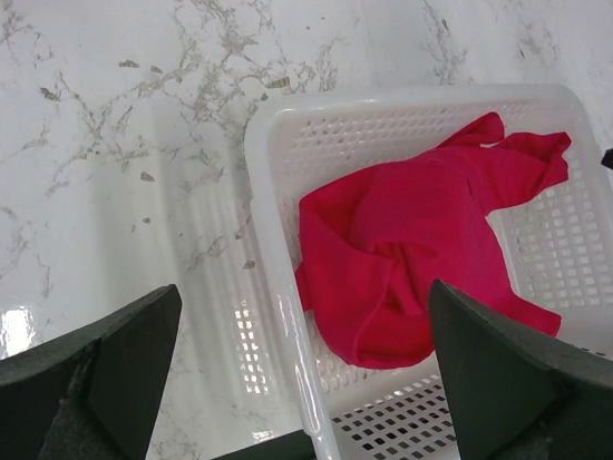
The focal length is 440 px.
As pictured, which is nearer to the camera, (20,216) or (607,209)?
(20,216)

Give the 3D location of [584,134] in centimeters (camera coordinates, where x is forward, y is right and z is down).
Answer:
(41.1, 26.3, -9.1)

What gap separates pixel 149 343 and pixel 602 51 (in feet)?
2.53

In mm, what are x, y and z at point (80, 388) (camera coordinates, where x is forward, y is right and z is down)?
(85, -45, 31)

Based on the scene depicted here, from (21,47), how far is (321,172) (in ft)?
0.79

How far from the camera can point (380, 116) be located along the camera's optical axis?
32.0cm

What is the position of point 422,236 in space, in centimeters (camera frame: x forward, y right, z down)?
(30.5, 8.1, 0.5)

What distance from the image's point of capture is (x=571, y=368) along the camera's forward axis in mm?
77

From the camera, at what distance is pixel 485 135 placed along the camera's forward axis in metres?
0.38

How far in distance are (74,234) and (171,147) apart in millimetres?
97

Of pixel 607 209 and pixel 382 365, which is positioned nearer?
pixel 382 365

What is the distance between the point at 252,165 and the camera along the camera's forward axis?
26.1cm

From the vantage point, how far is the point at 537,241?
46.6cm

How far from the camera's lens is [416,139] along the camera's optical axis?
37.9 centimetres

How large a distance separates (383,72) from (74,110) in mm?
294

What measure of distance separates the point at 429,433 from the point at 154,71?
0.35m

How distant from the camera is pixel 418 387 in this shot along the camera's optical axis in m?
0.40

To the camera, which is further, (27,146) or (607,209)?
(607,209)

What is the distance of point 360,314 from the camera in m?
0.32

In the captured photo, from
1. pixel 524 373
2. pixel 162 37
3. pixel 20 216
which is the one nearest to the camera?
pixel 524 373

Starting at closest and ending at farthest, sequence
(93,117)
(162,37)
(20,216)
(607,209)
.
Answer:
(20,216) → (93,117) → (162,37) → (607,209)

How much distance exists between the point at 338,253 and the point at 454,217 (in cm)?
8.7

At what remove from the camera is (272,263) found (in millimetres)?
254
